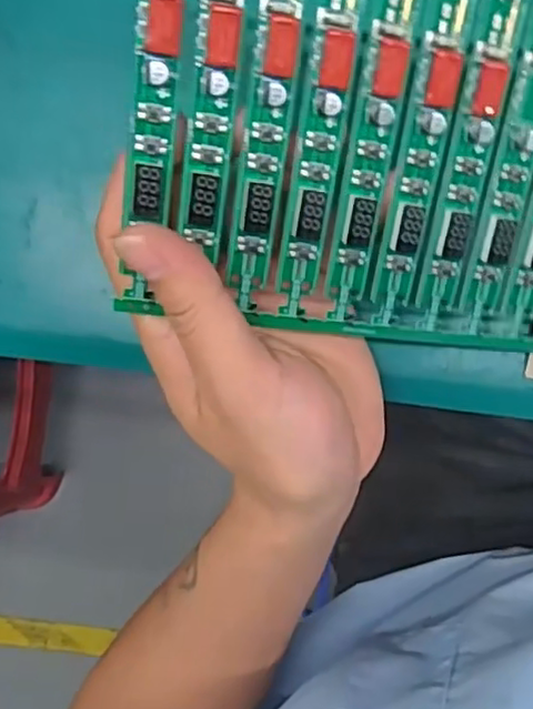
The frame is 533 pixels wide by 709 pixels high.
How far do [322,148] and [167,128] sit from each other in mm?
48

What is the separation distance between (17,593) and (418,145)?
1.114 meters

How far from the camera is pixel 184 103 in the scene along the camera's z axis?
216 mm

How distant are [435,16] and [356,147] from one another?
1.74 inches

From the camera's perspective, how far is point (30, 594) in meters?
1.156

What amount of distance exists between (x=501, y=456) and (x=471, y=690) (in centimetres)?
23.3

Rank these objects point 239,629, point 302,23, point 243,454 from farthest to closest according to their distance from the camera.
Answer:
1. point 239,629
2. point 243,454
3. point 302,23

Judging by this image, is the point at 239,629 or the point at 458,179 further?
the point at 239,629

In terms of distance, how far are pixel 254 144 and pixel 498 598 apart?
272mm

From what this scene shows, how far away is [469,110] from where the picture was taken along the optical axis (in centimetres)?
22.5

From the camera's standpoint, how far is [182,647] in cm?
31.2

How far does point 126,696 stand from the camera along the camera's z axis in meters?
0.342

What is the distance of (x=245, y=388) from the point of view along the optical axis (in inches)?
8.77

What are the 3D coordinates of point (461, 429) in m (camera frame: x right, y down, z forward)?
(0.140, 0.054, 0.497)

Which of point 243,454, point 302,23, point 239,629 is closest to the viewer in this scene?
point 302,23

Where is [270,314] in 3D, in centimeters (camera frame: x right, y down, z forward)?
(0.2, -1.4, 24.3)

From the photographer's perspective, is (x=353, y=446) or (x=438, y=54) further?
(x=353, y=446)

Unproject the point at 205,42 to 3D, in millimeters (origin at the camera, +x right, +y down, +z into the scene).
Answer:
(-17, -90, 209)

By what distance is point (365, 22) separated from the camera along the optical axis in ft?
0.695

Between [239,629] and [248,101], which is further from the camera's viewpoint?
[239,629]

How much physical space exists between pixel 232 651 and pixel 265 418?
143 millimetres

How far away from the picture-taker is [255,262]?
0.236 meters

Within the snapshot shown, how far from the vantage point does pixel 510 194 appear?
23.7 centimetres
